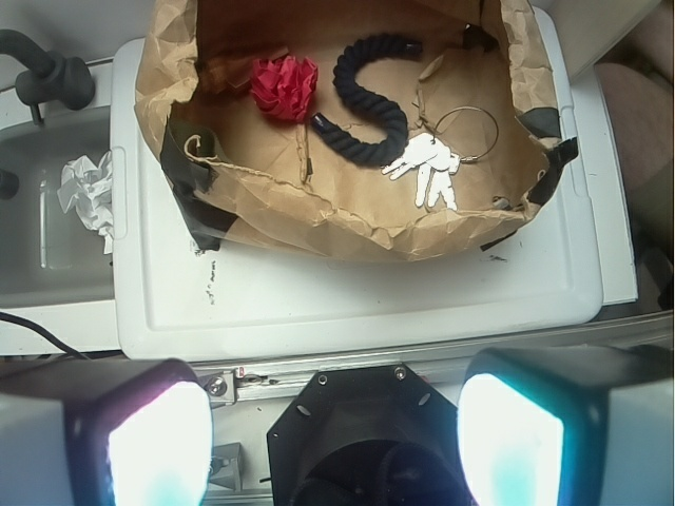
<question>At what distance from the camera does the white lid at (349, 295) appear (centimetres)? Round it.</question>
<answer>29 cm</answer>
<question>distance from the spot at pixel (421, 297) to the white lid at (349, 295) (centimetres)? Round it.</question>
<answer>6 cm</answer>
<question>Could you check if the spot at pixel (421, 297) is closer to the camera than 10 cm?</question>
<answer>no</answer>
